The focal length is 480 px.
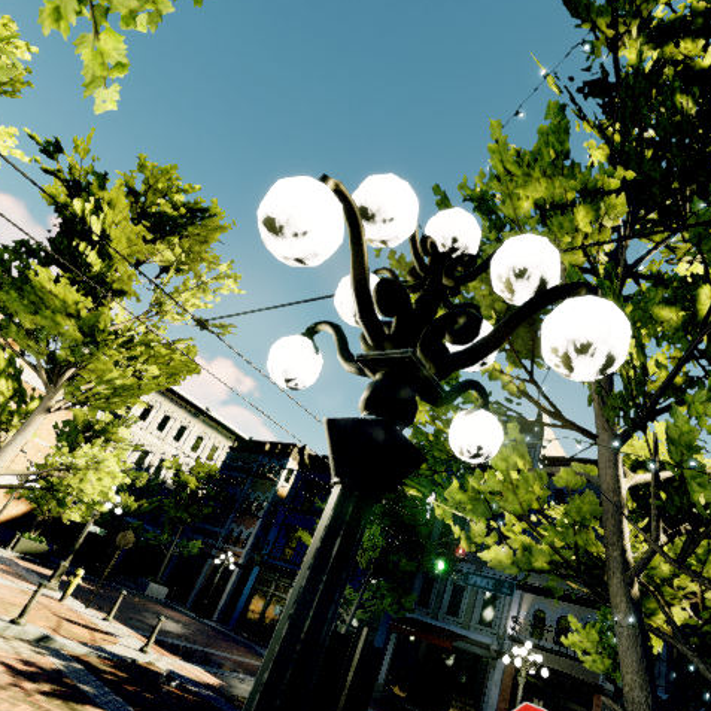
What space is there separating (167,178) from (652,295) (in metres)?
10.1

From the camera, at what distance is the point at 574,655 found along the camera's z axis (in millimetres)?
15976

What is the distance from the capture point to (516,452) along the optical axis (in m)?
4.14

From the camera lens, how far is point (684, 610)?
398 cm

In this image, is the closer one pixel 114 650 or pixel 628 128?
pixel 628 128

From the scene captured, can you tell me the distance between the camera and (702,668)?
3.06 meters

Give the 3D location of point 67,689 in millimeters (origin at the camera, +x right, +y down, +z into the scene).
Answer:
(-4483, 5245, 7446)

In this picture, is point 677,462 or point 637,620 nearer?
point 677,462

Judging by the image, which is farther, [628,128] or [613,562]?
[628,128]

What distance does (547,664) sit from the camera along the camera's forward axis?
17363mm

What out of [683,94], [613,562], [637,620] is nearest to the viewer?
[637,620]

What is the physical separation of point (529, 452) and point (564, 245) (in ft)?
69.9

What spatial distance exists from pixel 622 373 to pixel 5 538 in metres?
35.5

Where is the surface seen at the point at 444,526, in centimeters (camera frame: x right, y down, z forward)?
(465, 888, 2383)

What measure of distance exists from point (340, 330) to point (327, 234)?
0.81 meters

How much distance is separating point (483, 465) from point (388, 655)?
20.2 m

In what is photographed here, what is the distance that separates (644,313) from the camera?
4.74 metres

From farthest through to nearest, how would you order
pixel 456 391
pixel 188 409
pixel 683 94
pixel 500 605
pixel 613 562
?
pixel 188 409 → pixel 500 605 → pixel 683 94 → pixel 613 562 → pixel 456 391

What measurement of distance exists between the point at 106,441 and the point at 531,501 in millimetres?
27521

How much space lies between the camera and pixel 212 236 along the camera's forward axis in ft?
41.4

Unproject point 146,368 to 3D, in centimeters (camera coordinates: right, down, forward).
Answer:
(-513, 38, 1218)

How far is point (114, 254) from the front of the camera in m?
10.7

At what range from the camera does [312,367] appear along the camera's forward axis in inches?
83.2
